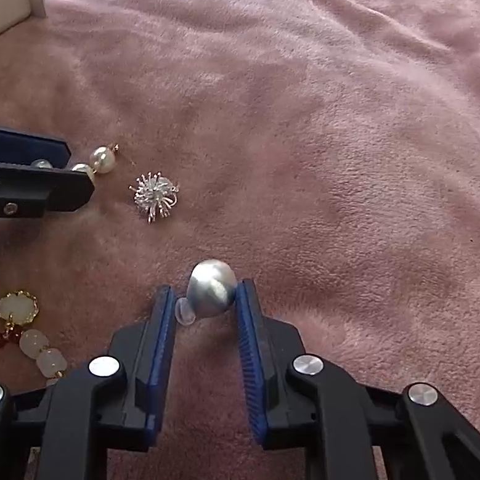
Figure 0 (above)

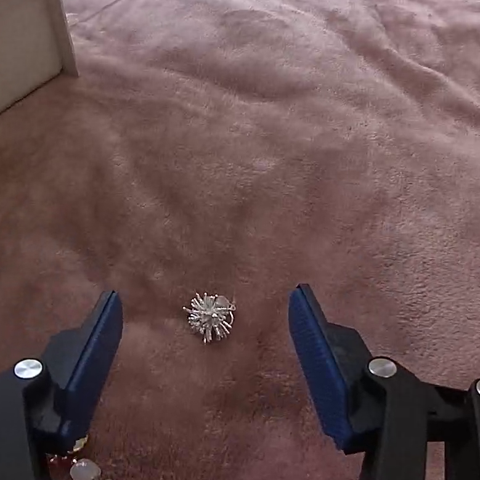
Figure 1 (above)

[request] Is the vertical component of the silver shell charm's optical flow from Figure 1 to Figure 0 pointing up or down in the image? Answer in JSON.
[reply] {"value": "up"}
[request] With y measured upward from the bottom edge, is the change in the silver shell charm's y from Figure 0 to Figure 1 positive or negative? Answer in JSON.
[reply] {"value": "negative"}
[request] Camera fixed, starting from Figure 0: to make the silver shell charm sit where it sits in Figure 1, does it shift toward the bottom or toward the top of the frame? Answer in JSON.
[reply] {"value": "toward the bottom"}
